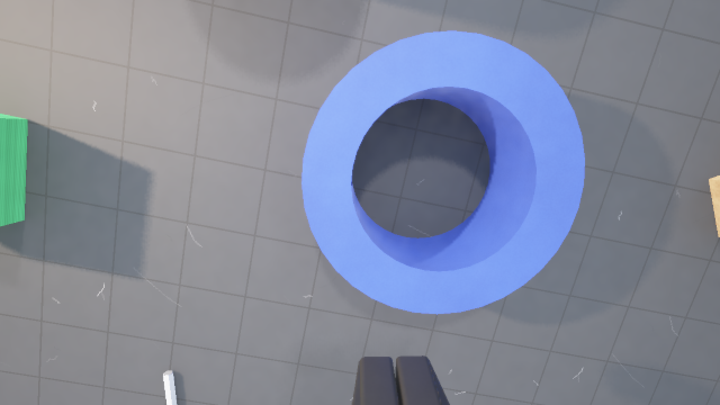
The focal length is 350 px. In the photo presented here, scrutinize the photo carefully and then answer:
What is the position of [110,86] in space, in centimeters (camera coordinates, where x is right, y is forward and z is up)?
(-12.7, 17.5, 5.9)

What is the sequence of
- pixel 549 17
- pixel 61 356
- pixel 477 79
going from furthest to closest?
pixel 61 356, pixel 549 17, pixel 477 79

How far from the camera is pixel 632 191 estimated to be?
0.193 meters

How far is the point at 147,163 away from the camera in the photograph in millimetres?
184

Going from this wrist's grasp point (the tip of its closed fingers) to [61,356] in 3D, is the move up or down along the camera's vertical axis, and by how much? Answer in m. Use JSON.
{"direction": "down", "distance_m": 0.035}

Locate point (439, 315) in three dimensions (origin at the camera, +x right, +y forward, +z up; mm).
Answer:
(47, 205, -67)

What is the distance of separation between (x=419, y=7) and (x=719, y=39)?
0.515 feet

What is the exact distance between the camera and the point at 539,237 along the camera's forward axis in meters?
0.147

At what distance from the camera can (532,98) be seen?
13.5 cm

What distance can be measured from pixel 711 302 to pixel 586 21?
0.600ft

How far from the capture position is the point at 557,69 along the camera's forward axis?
0.179 m

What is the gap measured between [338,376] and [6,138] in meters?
0.214

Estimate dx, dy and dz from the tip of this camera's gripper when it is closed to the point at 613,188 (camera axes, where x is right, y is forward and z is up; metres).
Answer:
(0.131, 0.081, 0.063)

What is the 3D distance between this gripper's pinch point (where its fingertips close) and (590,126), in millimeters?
166

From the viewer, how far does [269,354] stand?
0.208 meters

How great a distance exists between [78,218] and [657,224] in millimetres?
324

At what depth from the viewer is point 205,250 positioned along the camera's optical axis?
0.636 ft

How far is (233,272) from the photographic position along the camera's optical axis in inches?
7.75

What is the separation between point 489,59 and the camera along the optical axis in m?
0.132

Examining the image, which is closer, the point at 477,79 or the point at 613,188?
the point at 477,79

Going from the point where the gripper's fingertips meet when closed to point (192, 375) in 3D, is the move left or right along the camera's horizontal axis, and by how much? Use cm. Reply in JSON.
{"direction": "left", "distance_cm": 11.2}

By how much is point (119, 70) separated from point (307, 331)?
0.172 meters

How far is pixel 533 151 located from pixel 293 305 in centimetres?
14.9

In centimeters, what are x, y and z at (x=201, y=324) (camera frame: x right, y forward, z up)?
(-9.3, 20.3, -7.2)

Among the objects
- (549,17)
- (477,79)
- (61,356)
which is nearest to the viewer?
(477,79)

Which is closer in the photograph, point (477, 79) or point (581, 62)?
point (477, 79)
